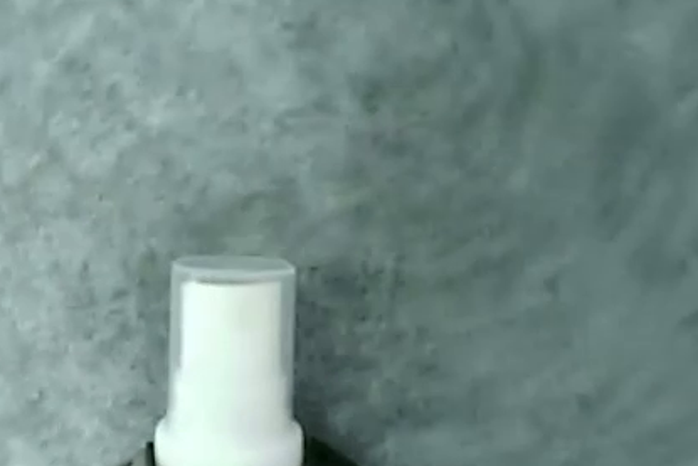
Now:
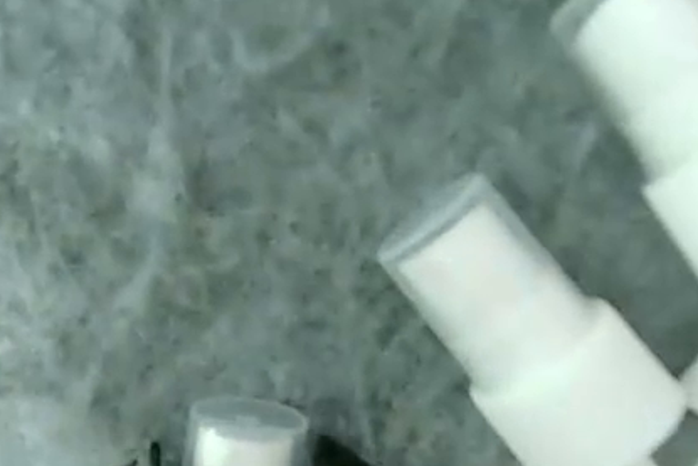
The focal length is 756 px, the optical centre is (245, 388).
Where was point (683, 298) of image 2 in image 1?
out of view
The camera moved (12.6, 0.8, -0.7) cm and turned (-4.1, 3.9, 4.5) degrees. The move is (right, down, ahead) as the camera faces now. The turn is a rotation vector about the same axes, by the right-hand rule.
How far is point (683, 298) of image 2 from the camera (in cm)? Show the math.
In image 1: out of view, so can't triangulate
Depth ≈ 12.2 cm
